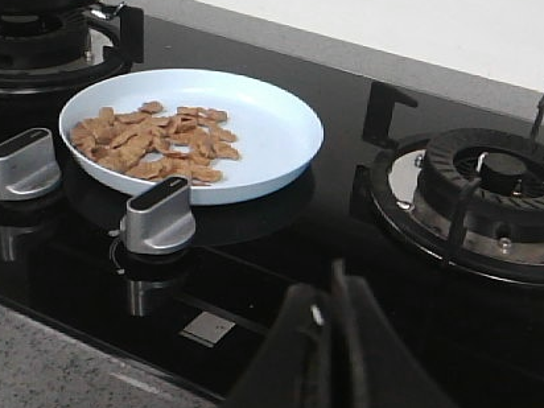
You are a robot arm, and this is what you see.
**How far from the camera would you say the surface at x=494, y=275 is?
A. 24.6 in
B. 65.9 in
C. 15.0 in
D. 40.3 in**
C

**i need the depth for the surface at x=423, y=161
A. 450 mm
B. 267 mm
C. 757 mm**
A

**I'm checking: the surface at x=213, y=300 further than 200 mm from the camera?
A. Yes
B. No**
A

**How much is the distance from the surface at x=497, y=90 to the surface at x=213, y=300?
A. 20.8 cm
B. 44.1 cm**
B

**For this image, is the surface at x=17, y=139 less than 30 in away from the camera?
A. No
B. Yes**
B

